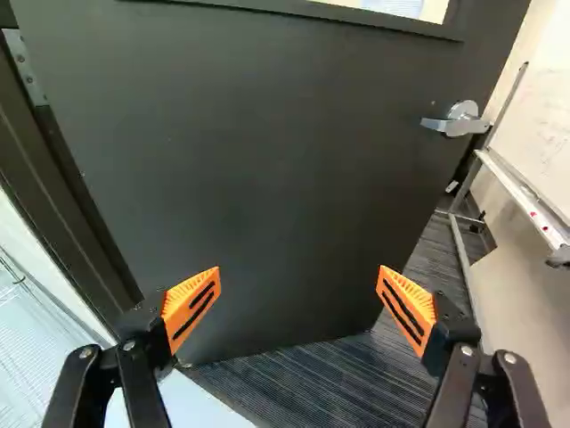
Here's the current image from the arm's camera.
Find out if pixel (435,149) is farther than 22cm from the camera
Yes

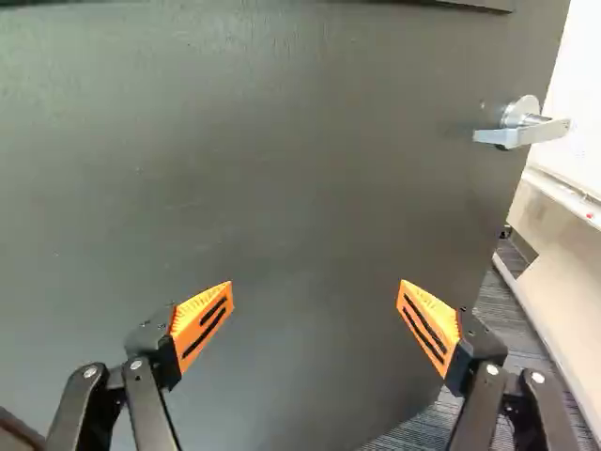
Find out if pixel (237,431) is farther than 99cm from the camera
No

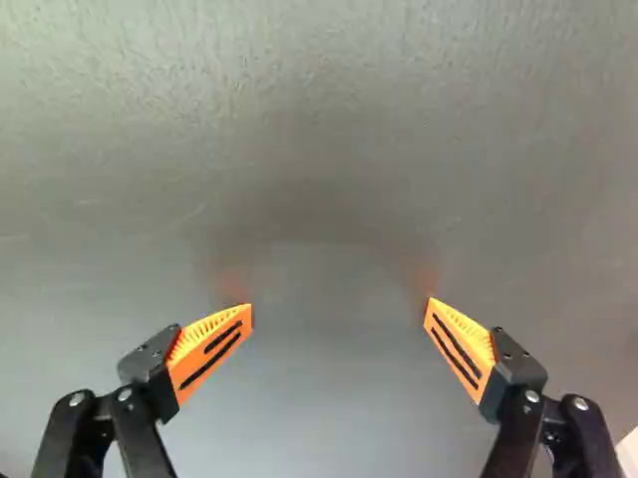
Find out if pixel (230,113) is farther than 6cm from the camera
Yes

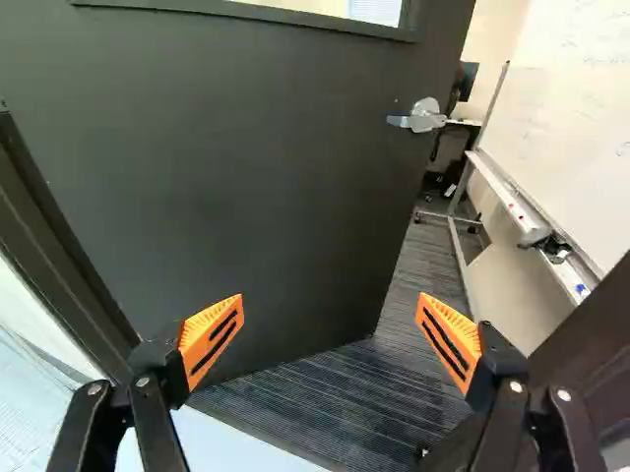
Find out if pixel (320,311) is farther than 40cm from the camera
Yes

